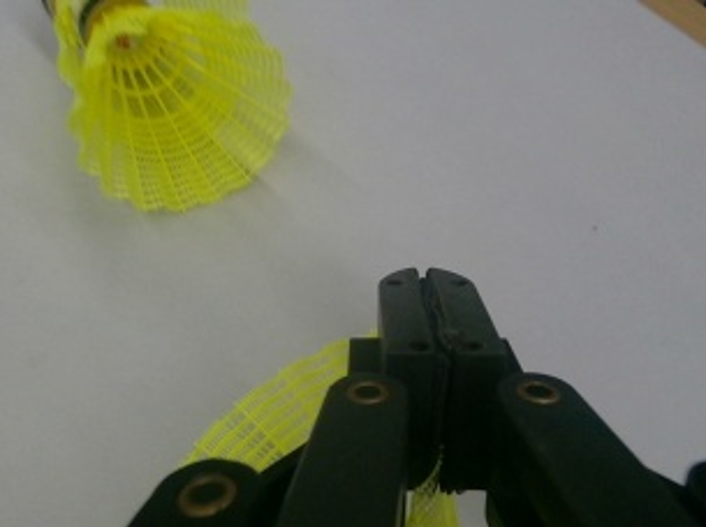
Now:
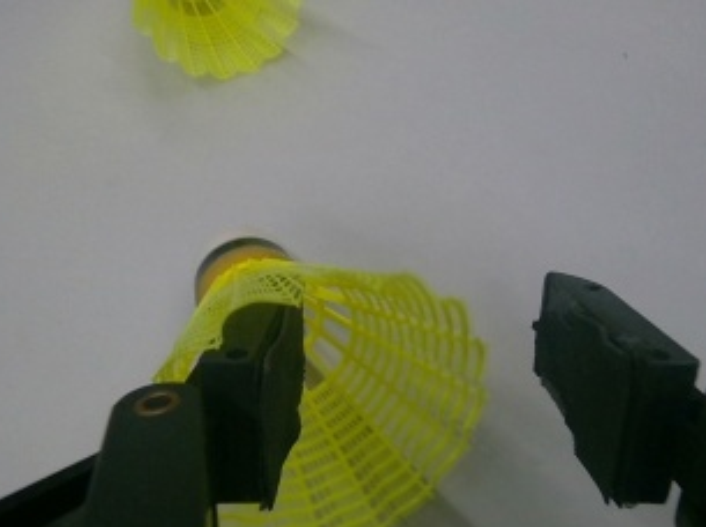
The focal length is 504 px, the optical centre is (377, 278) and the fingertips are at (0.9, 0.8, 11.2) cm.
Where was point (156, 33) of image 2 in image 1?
[102, 160]
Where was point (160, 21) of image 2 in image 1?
[105, 138]
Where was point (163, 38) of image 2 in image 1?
[108, 162]
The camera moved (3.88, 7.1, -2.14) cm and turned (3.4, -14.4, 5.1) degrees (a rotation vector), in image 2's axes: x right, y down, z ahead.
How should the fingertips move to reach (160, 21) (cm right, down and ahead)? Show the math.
Match in image 1: (105, 138)
Lens distortion: small
Corrected for the turn = (105, 138) rotated by (-3.4, 14.4, -5.1) degrees = (245, 198)
Shift in y = 198 - 21 = 177 px
Pixels from centre = 198 - 278 = -80 px
Depth = (focal length * move down - pixels from centre * move ahead) / shift = (504 * 7.1 - (-80) * (-2.14)) / 177 = (3578.4 - 171.2) / 177 = 3407.2 / 177 = 19.2 cm
Right of the camera ≈ -8.4 cm
Down from the camera ≈ -9.9 cm
From the fingertips = (right, down, depth) - fingertips = (-8.4, -9.9, 19.2) - (0.9, 0.8, 11.2) = (-9.3, -10.7, 8.0) cm
Between the fingers? no
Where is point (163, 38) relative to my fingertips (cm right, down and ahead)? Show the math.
Match in image 1: (108, 162)
Lens distortion: small
Corrected for the turn = (108, 162) rotated by (-3.4, 14.4, -5.1) degrees = (249, 219)
Shift in y = 219 - 38 = 181 px
Pixels from centre = 219 - 278 = -59 px
Depth = (focal length * move down - pixels from centre * move ahead) / shift = (504 * 7.1 - (-59) * (-2.14)) / 181 = (3578.4 - 126.26) / 181 = 3452.14 / 181 = 19.1 cm
Right of the camera = (x - centre x) * depth / focal length = (163 - 377) * 19.1 / 504 = -8.1 cm
Down from the camera = (y - centre y) * depth / focal length = (38 - 278) * 19.1 / 504 = -9.1 cm
From the fingertips = (right, down, depth) - fingertips = (-8.1, -9.1, 19.1) - (0.9, 0.8, 11.2) = (-9.0, -9.9, 7.9) cm
Between the fingers? no
